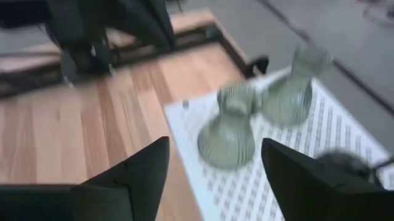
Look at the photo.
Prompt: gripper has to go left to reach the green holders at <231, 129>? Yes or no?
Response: No

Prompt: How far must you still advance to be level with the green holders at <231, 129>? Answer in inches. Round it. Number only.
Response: 4

